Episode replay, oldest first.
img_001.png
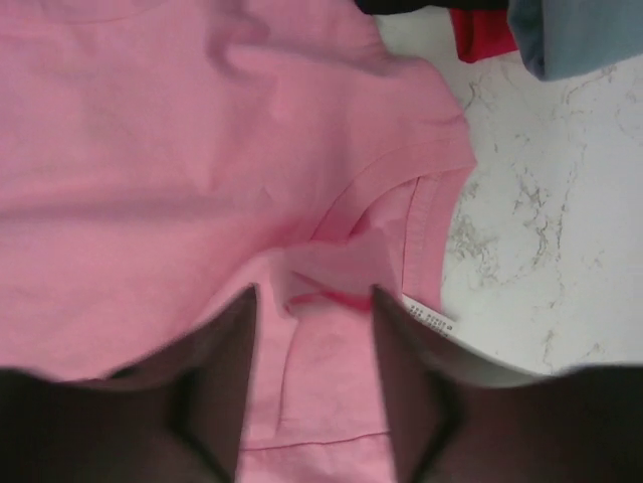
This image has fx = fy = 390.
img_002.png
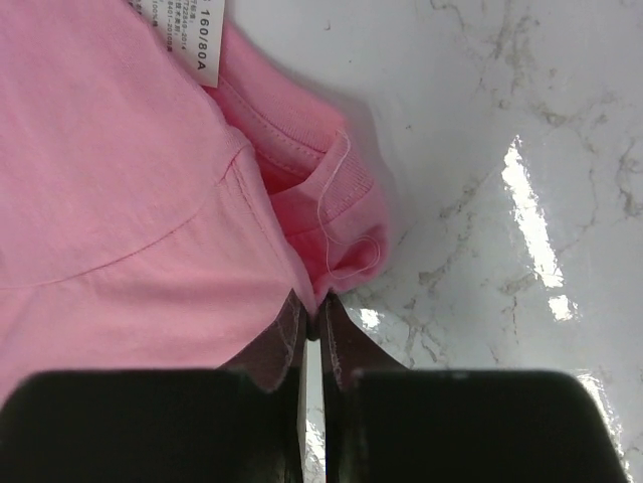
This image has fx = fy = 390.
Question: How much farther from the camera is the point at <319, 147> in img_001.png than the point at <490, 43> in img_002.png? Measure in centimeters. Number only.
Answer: 9.9

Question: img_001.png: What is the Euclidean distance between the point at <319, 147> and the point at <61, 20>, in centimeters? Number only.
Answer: 14.0

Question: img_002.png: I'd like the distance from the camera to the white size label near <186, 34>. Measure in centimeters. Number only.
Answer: 12.9

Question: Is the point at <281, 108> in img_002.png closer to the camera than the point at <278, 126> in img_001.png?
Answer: yep

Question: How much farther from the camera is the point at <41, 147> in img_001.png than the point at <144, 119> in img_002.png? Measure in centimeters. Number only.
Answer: 5.7

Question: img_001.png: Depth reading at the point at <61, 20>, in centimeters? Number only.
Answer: 18.9

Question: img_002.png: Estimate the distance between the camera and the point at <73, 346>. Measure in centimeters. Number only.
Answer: 20.3

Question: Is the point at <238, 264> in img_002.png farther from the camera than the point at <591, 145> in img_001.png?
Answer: nope

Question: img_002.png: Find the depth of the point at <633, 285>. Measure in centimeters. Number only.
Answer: 11.7

